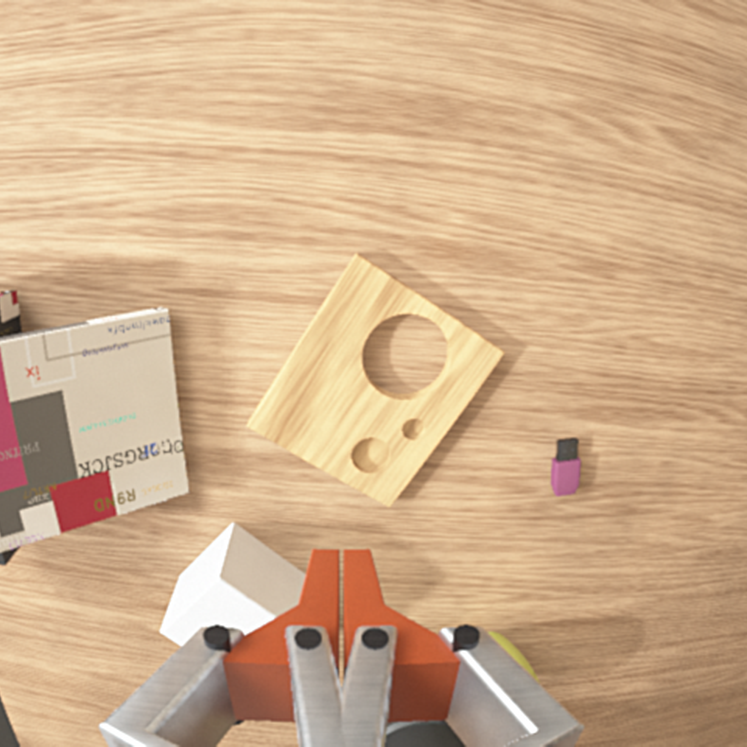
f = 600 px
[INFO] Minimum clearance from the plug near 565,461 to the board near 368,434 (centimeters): 5.9
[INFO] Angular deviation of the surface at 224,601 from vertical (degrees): 90
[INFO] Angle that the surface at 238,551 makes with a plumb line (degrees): 0
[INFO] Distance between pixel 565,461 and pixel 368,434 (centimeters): 11.3
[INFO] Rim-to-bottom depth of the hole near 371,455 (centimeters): 0.6
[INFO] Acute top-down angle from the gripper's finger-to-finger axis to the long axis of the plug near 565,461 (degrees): 85
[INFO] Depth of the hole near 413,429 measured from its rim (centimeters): 0.5
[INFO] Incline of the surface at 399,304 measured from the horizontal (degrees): 0
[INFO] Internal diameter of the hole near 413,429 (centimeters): 1.2
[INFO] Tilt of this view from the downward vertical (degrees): 18
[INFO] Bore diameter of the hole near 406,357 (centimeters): 4.5
